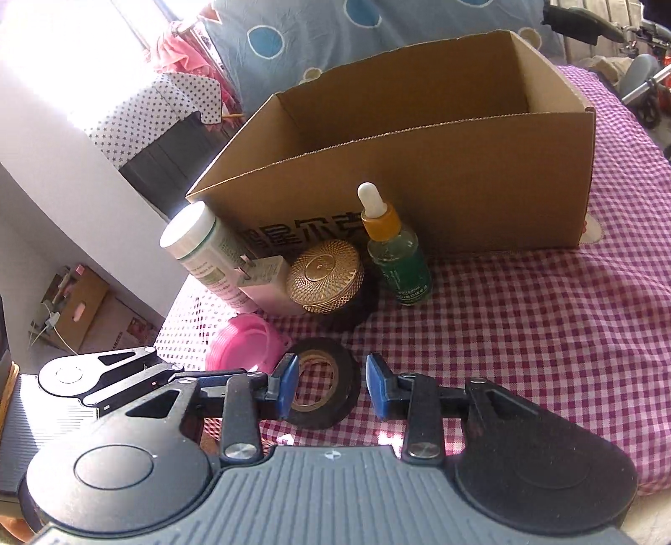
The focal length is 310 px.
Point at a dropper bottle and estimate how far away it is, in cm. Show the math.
Position in the image: (394, 250)
Opposite edges: (369, 253), (413, 231)
Size in pixels = √((413 - 369)² + (253 - 231)²) = 49 px
Actual size ≈ 2.9 cm
Distance from the camera = focal length · actual size / size in pixels = 310 · 2.9 / 49 = 18.3 cm
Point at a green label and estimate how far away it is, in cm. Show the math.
Position in the image: (409, 277)
Opposite edges: (389, 285), (428, 270)
Size in pixels = √((428 - 389)² + (285 - 270)²) = 42 px
Actual size ≈ 2.7 cm
Distance from the camera = focal length · actual size / size in pixels = 310 · 2.7 / 42 = 19.9 cm
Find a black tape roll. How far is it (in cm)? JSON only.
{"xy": [339, 402], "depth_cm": 18.1}
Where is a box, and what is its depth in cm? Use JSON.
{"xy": [472, 133], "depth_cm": 13.3}
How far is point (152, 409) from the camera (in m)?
0.069
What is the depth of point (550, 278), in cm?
16.9
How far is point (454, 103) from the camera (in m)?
0.287
